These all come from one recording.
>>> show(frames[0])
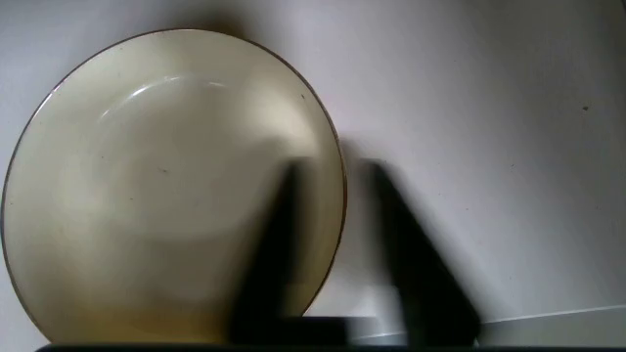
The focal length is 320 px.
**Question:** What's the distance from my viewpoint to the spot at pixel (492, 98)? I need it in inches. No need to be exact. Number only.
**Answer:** 7

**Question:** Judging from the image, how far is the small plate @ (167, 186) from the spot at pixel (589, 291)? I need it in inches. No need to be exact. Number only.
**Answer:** 9

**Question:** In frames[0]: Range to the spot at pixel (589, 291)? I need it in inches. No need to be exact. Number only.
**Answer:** 6

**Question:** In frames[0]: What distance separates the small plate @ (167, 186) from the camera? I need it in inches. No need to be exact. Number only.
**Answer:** 6

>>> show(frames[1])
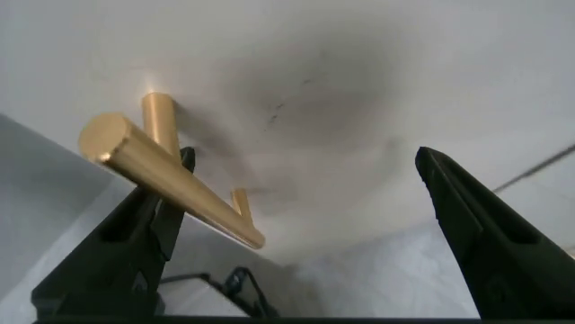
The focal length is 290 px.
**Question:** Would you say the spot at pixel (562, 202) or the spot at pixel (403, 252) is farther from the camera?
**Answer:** spot at pixel (403, 252)

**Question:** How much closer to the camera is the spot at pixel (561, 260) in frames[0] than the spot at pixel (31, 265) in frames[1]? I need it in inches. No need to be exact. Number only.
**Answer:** 27

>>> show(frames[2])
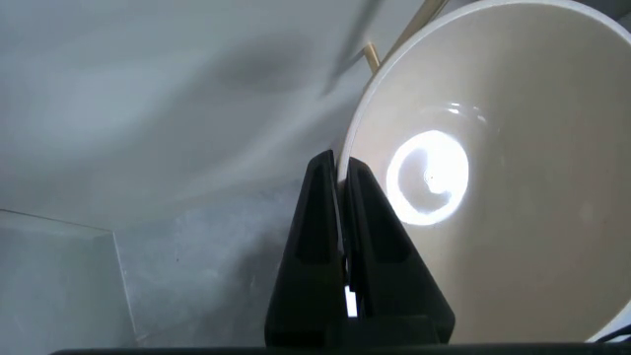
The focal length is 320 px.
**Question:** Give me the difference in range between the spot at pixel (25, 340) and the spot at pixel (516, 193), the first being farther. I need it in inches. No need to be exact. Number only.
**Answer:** 8

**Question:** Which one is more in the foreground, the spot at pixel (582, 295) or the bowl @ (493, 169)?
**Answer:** spot at pixel (582, 295)

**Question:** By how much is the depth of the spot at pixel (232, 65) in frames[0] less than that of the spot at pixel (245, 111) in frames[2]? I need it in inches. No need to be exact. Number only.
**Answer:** 5

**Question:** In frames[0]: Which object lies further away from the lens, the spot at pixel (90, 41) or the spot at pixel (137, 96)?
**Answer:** spot at pixel (90, 41)

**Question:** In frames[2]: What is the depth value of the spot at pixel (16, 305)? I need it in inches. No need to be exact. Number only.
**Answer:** 16

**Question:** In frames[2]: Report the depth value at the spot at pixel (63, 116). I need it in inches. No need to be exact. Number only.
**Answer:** 8

